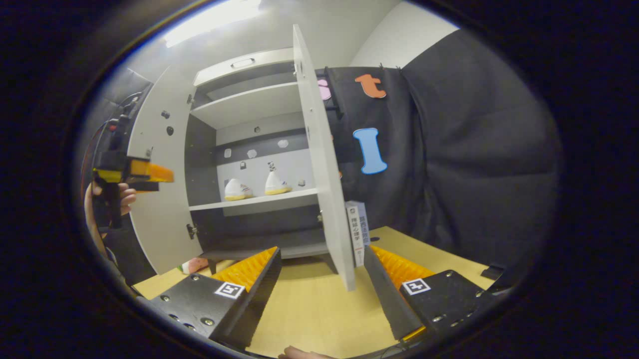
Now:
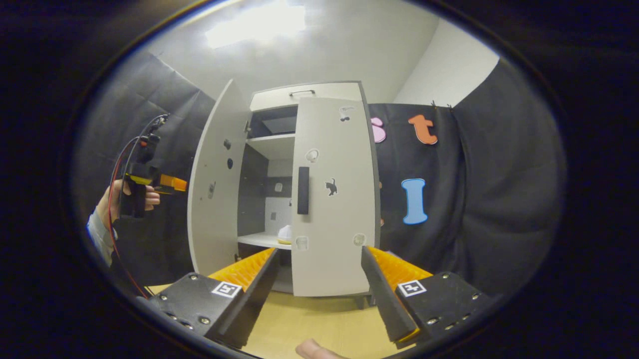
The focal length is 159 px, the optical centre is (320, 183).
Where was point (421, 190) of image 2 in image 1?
[375, 139]
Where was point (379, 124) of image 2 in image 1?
[325, 85]
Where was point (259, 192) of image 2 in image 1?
[209, 161]
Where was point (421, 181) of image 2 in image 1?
[374, 130]
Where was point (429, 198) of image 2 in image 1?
[385, 146]
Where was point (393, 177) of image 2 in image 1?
[343, 129]
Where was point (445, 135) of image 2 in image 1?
[394, 90]
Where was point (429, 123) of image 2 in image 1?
[377, 81]
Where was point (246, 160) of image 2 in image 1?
[190, 129]
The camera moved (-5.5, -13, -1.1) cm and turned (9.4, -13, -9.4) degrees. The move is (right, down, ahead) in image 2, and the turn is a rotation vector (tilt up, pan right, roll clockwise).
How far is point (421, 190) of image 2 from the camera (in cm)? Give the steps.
In image 1: (375, 139)
Lens distortion: too large to triangulate
Estimated depth: about 84.5 cm
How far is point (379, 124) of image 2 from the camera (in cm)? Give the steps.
In image 1: (325, 85)
Lens distortion: too large to triangulate
Estimated depth: about 100.4 cm
